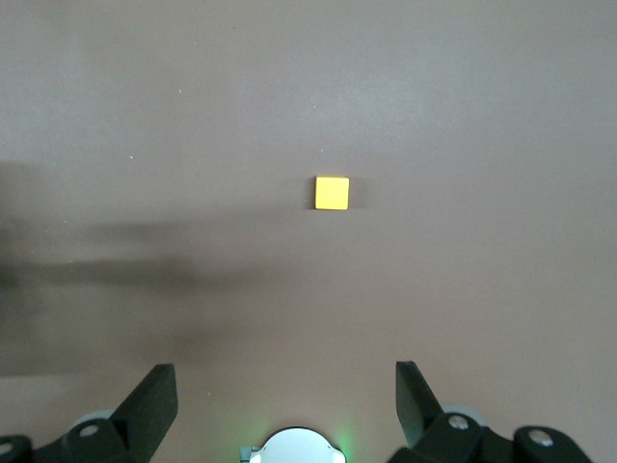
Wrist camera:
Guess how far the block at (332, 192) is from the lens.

0.597 metres

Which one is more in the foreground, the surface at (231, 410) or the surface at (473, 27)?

The surface at (473, 27)

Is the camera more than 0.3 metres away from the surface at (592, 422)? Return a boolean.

True

